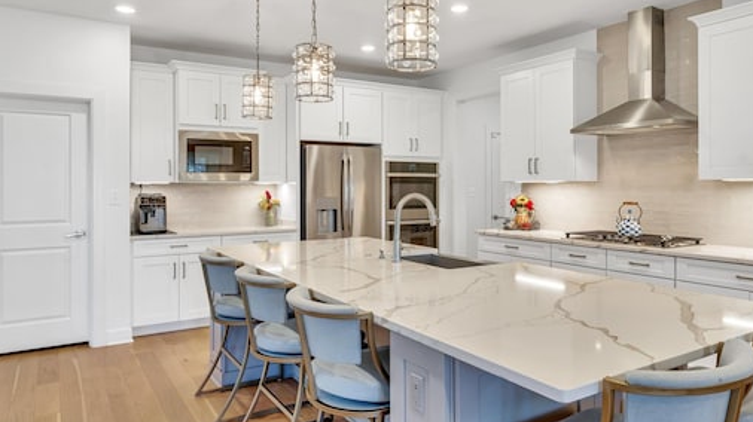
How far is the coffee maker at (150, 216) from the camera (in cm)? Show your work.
Edges: (150, 193), (150, 234)
Physical size ≈ 36.8 cm
Apparent size = 234 - 193 = 41 px
Focal length ≈ 550 px
Depth = focal length · physical size / apparent size = 550 · 36.8 / 41 = 493.7 cm
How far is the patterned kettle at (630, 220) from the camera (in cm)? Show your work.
Edges: (629, 201), (629, 239)
Physical size ≈ 29.8 cm
Apparent size = 239 - 201 = 38 px
Depth = focal length · physical size / apparent size = 550 · 29.8 / 38 = 431.3 cm
